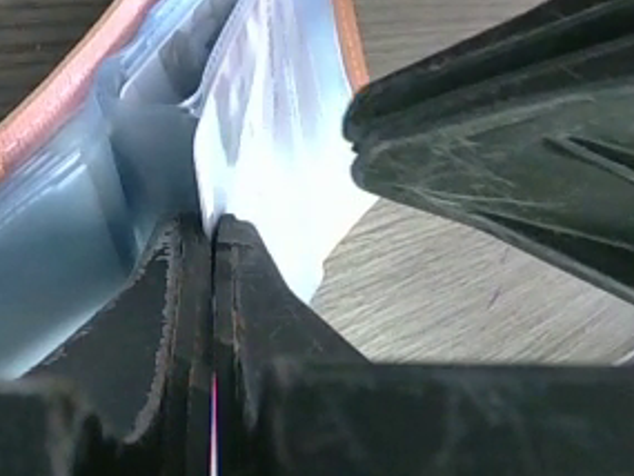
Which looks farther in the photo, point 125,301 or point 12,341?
point 12,341

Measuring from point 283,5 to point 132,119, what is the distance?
0.050 meters

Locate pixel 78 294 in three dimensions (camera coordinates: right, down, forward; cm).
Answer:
(-4.2, 1.0, 15.2)

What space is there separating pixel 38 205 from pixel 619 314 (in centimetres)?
34.3

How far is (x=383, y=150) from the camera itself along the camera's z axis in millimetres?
160

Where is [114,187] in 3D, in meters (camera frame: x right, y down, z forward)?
(-0.035, -0.009, 0.151)

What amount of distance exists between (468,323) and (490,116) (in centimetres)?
15.8

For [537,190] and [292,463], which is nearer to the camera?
[292,463]

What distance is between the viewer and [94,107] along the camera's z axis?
0.479 feet

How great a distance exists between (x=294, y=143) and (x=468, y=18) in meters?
0.094

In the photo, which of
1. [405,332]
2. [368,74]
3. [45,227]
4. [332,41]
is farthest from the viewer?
[405,332]

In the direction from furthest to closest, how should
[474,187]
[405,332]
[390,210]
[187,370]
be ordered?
[405,332] → [390,210] → [474,187] → [187,370]

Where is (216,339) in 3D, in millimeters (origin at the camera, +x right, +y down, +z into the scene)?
(-11, 10, 93)

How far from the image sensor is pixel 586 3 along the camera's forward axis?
16.3cm

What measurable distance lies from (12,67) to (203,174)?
38mm

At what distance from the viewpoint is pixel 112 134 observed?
0.476 ft

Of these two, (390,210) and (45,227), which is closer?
(45,227)

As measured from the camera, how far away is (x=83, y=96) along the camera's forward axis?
146 mm

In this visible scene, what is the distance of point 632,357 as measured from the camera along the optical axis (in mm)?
457

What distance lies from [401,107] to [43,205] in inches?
2.72

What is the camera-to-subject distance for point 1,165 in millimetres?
138

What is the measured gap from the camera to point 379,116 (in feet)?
0.550

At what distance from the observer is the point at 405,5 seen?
0.227 metres
